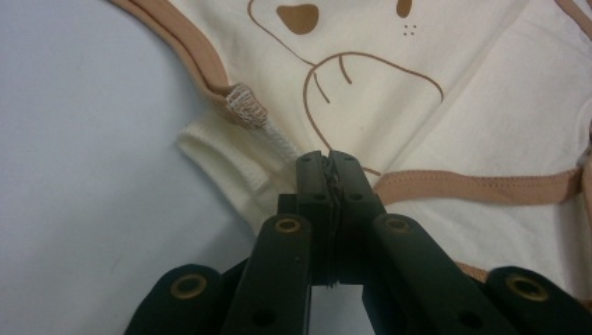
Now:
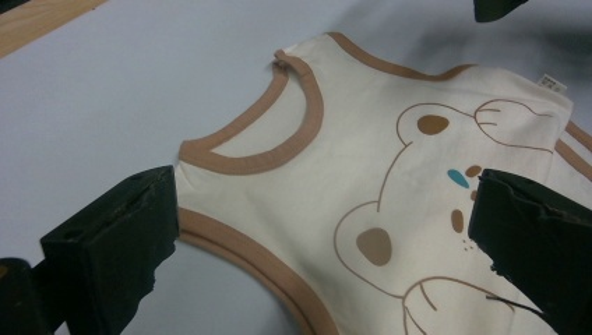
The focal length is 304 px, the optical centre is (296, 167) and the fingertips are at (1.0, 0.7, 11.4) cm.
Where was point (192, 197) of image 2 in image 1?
out of view
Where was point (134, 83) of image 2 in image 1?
out of view
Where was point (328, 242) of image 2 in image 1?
[243, 2]
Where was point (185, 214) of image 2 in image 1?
out of view
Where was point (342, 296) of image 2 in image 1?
[240, 46]
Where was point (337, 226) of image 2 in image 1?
out of view
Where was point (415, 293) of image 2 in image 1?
[331, 64]
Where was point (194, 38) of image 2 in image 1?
out of view
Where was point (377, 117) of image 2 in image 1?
out of view
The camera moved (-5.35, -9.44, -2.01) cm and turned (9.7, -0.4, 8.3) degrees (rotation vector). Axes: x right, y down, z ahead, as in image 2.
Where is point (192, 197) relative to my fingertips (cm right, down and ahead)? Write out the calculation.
Same point in image 1: out of view, so can't triangulate
Depth ≈ 18.8 cm
Right of the camera = (x − centre x) × depth / focal length = (192 − 296) × 18.8 / 304 = -6.4 cm
Down from the camera = (y − centre y) × depth / focal length = (197 − 167) × 18.8 / 304 = 1.9 cm
From the fingertips = (right, down, depth) − fingertips = (-6.4, 1.9, 18.8) − (1.0, 0.7, 11.4) = (-7.4, 1.2, 7.4) cm
Between the fingers? no
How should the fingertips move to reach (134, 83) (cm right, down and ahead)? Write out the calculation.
Same point in image 1: out of view, so can't triangulate
Depth ≈ 23.9 cm
Right of the camera = (x − centre x) × depth / focal length = (134 − 296) × 23.9 / 304 = -12.7 cm
Down from the camera = (y − centre y) × depth / focal length = (83 − 167) × 23.9 / 304 = -6.6 cm
From the fingertips = (right, down, depth) − fingertips = (-12.7, -6.6, 23.9) − (1.0, 0.7, 11.4) = (-13.7, -7.3, 12.5) cm
Between the fingers? no
